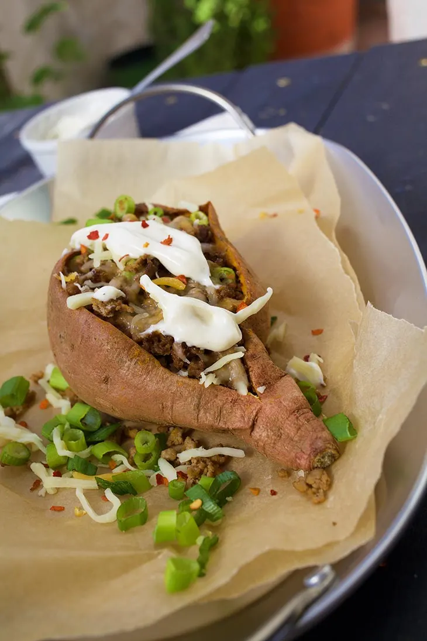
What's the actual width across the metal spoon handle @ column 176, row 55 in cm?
0.8 centimetres
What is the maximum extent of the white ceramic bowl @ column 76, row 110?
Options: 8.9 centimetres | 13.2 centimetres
8.9 centimetres
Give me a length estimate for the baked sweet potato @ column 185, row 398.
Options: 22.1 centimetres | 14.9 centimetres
14.9 centimetres
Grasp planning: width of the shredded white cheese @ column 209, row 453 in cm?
0.4 centimetres
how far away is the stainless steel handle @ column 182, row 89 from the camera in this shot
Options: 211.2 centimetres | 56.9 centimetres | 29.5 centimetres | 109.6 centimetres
56.9 centimetres
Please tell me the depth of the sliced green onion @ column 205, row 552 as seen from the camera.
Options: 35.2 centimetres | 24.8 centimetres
35.2 centimetres
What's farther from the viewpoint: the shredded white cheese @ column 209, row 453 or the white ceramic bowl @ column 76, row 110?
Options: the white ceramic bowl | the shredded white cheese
the white ceramic bowl
